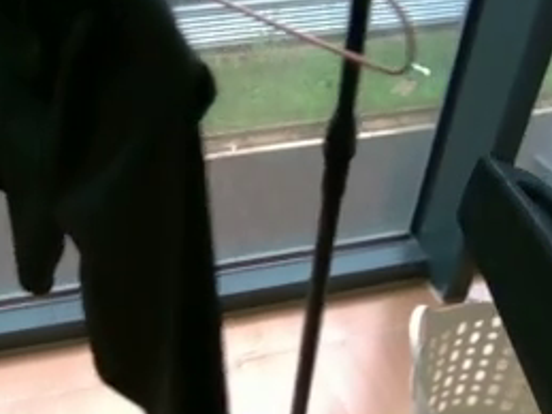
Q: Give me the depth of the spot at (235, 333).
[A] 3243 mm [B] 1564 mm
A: [B]
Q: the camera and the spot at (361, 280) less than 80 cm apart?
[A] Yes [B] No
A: [B]
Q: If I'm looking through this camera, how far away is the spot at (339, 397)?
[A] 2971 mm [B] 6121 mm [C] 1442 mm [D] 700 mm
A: [C]
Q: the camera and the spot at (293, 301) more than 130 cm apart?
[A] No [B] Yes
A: [B]
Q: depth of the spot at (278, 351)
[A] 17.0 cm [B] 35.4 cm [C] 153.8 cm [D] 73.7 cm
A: [C]
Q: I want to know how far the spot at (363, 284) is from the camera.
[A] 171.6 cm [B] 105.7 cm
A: [A]
